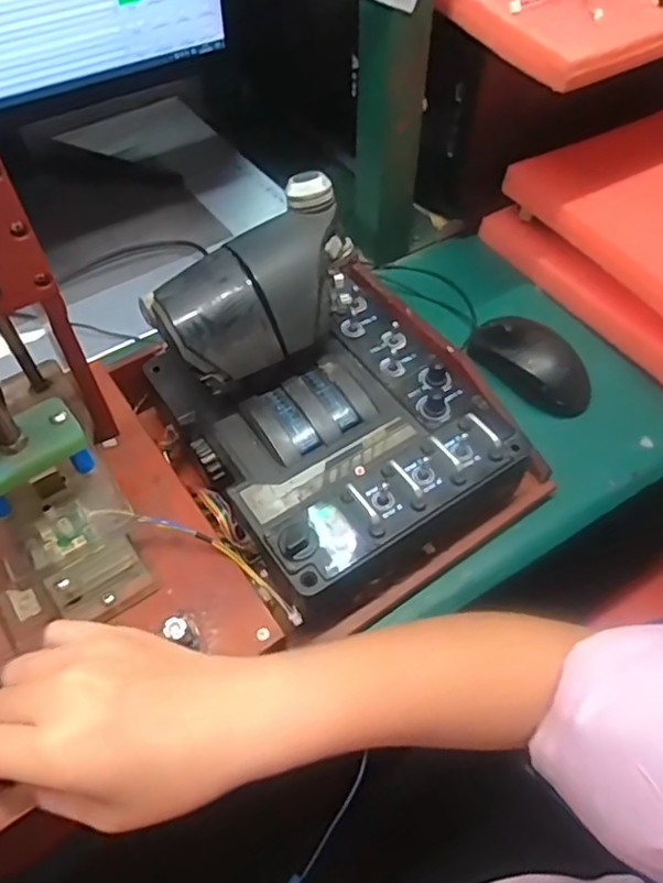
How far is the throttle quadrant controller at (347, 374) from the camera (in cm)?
44.5
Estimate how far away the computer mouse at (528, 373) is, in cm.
55.0
